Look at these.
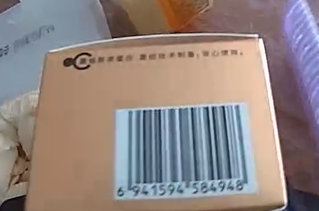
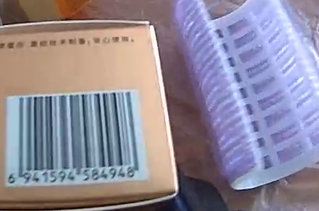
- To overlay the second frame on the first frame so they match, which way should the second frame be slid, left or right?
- right
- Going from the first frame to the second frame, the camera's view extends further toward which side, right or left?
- right
